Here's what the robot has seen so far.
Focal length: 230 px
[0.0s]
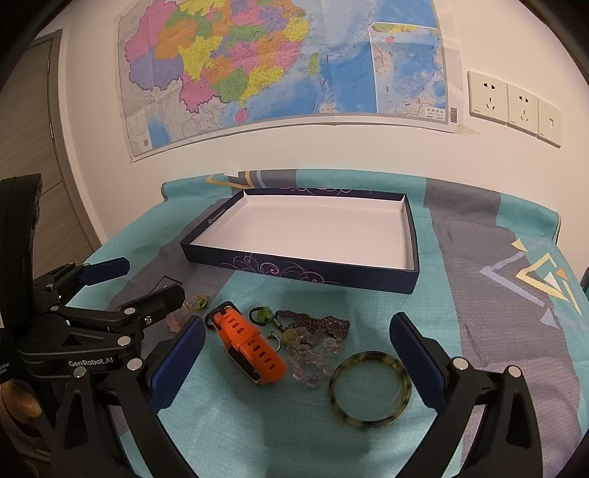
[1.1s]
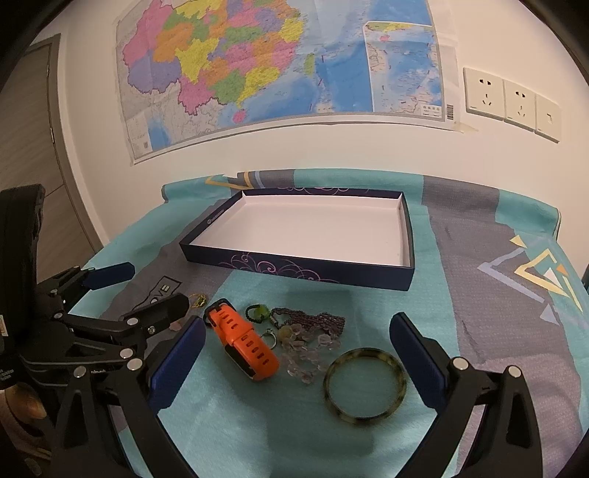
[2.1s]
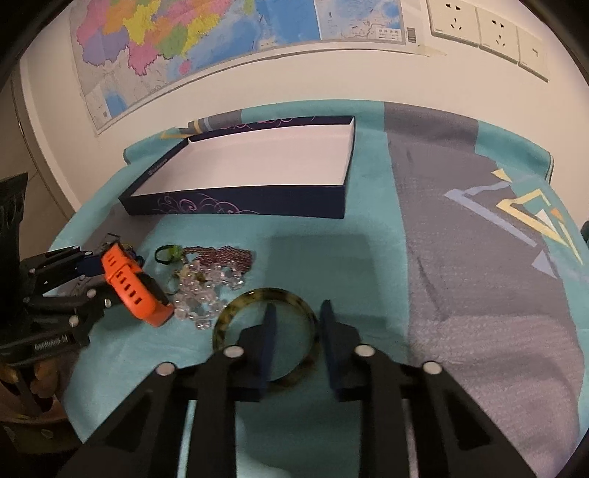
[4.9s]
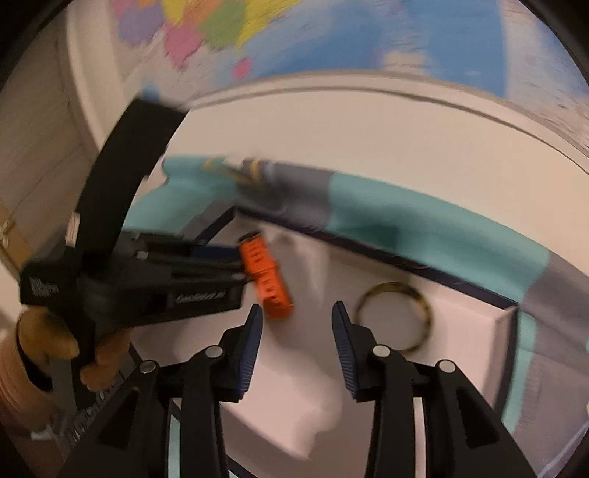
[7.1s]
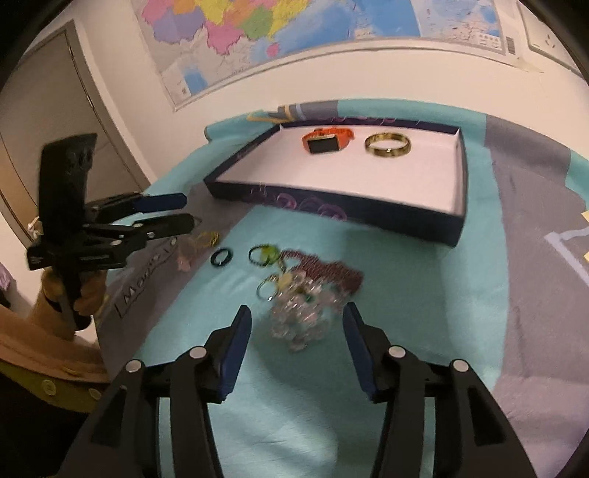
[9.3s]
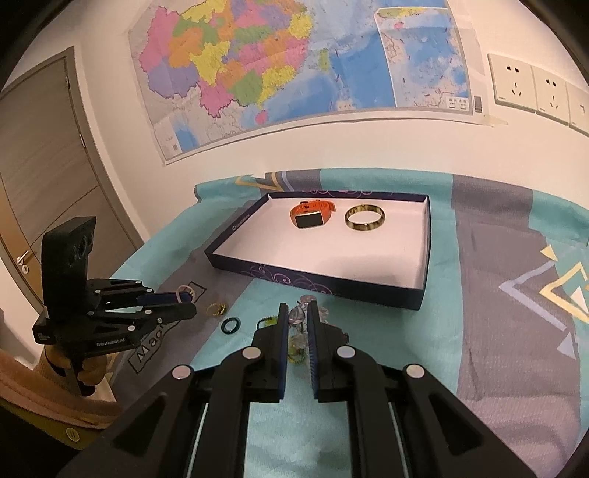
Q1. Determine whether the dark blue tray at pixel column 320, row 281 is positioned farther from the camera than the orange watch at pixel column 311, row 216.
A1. Nope.

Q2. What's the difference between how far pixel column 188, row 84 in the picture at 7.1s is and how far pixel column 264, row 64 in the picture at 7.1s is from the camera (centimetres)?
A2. Depth-wise, pixel column 188, row 84 in the picture at 7.1s exceeds pixel column 264, row 64 in the picture at 7.1s by 13.2 centimeters.

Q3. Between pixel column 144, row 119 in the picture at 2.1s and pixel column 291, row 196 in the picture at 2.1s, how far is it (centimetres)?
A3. The distance of pixel column 291, row 196 in the picture at 2.1s from pixel column 144, row 119 in the picture at 2.1s is about 54.7 centimeters.

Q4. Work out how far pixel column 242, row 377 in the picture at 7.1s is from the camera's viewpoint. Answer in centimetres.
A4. The image puts pixel column 242, row 377 in the picture at 7.1s at a depth of 13.2 centimeters.

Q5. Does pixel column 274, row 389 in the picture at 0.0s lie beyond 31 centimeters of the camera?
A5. Nope.

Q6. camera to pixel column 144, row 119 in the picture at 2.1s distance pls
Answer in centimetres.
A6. Pixel column 144, row 119 in the picture at 2.1s has a depth from the camera of 41.3 centimeters.

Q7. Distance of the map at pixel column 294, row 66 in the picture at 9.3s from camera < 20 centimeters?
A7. Nope.

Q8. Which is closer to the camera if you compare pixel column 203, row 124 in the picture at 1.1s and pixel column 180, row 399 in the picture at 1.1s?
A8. Of pixel column 203, row 124 in the picture at 1.1s and pixel column 180, row 399 in the picture at 1.1s, the camera is closer to pixel column 180, row 399 in the picture at 1.1s.

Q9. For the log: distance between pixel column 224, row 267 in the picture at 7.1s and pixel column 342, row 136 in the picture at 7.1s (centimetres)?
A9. The Euclidean distance from pixel column 224, row 267 in the picture at 7.1s to pixel column 342, row 136 in the picture at 7.1s measures 21.9 centimeters.

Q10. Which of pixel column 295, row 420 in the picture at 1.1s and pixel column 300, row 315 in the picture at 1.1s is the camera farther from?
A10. Between pixel column 295, row 420 in the picture at 1.1s and pixel column 300, row 315 in the picture at 1.1s, the greater distance from the camera belongs to pixel column 300, row 315 in the picture at 1.1s.

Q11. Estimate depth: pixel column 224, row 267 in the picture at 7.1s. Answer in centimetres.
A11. Seen from the camera, pixel column 224, row 267 in the picture at 7.1s lies at a depth of 20.5 centimeters.

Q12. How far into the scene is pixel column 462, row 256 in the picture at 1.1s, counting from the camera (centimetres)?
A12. The distance between the lens and pixel column 462, row 256 in the picture at 1.1s is 23.5 centimeters.

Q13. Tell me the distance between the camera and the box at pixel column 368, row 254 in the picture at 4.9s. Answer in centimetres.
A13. Measured from the camera, the box at pixel column 368, row 254 in the picture at 4.9s is 18.3 centimeters away.

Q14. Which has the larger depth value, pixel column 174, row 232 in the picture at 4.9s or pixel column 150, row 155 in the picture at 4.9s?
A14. Between pixel column 174, row 232 in the picture at 4.9s and pixel column 150, row 155 in the picture at 4.9s, the more distant from the lens is pixel column 174, row 232 in the picture at 4.9s.

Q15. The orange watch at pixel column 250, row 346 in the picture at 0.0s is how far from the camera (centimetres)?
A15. From the lens, the orange watch at pixel column 250, row 346 in the picture at 0.0s is about 13.1 centimeters away.

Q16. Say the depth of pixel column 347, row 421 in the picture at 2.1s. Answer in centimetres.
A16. Pixel column 347, row 421 in the picture at 2.1s is at a depth of 9.4 centimeters.

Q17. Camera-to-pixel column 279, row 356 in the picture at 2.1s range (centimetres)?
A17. In camera coordinates, pixel column 279, row 356 in the picture at 2.1s has a depth of 12.7 centimeters.

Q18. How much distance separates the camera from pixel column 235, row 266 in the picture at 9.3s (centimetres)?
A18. The image puts pixel column 235, row 266 in the picture at 9.3s at a depth of 30.1 centimeters.

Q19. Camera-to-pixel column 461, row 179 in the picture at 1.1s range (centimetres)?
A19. Along the camera's viewing axis, pixel column 461, row 179 in the picture at 1.1s is 32.9 centimeters out.

